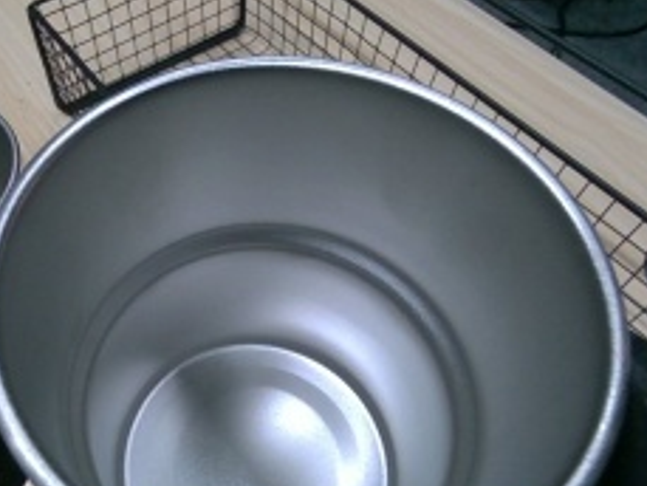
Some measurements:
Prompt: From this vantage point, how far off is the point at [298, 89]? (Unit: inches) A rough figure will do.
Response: Around 4 inches.

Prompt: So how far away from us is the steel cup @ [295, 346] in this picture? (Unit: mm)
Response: Looks like 125 millimeters.

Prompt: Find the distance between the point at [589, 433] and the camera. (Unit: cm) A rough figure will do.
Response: Roughly 7 centimeters.

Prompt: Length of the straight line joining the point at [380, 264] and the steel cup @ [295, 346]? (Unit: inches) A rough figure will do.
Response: Close to 1 inch.

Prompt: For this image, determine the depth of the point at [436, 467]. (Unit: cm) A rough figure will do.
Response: The depth is 10 centimeters.

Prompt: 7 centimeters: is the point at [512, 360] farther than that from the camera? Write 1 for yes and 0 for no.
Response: 1

